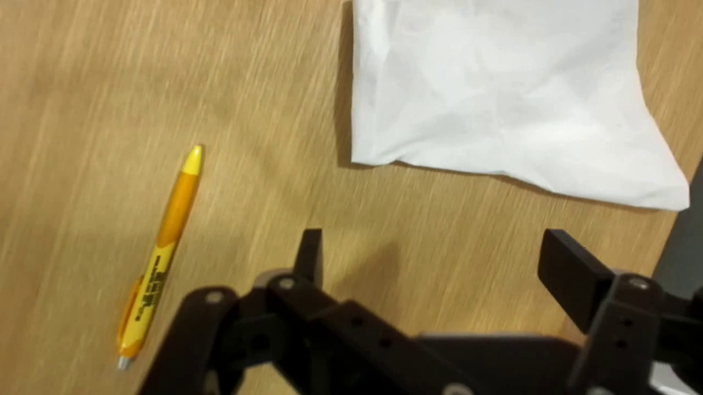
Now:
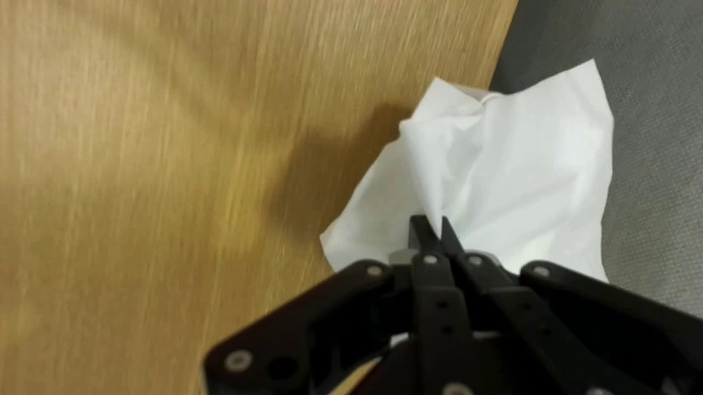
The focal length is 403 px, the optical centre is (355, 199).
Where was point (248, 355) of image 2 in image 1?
on the gripper
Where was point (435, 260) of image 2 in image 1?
on the gripper
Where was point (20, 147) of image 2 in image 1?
hidden
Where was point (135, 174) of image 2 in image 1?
hidden
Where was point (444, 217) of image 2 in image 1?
moved
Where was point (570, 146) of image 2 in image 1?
out of view
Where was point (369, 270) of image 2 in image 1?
on the gripper
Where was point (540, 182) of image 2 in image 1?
out of view
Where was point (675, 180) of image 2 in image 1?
out of view
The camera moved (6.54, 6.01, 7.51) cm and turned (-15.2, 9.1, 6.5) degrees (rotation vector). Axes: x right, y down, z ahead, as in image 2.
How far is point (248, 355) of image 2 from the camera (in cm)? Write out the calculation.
In image 1: it moves with the camera, so can't triangulate
Depth by eye ≈ 8.7 cm
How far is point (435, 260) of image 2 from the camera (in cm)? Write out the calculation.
In image 1: it moves with the camera, so can't triangulate
Depth by eye ≈ 12.8 cm
